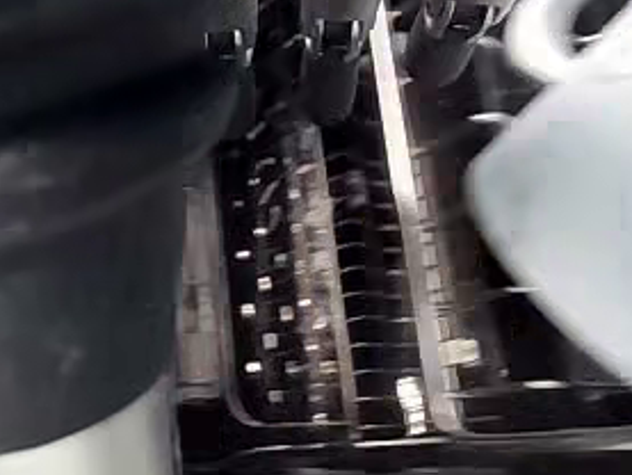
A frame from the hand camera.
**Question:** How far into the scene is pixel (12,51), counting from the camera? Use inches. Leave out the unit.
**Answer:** 1.9

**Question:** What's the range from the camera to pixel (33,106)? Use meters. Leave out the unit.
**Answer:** 0.052

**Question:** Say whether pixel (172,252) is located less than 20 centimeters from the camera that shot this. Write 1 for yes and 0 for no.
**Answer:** 1

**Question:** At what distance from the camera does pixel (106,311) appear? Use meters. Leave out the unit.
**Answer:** 0.062

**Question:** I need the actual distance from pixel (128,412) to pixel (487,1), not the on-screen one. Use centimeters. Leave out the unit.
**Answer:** 11.3

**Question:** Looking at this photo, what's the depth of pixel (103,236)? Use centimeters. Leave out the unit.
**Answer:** 5.8

